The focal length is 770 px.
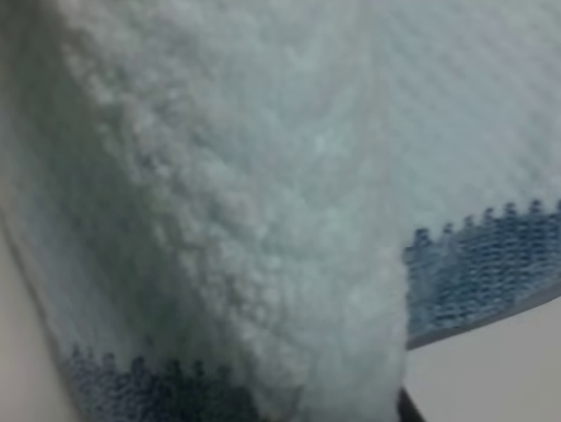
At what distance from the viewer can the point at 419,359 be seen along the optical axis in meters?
0.255

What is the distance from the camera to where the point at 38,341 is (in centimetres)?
21.9

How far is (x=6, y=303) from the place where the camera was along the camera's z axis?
215 mm

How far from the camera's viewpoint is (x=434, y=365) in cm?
25.7

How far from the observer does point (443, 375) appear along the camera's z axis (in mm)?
259

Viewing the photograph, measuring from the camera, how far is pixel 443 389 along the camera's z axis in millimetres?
262

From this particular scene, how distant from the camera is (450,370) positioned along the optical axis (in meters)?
0.259

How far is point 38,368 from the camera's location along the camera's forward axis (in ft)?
0.728
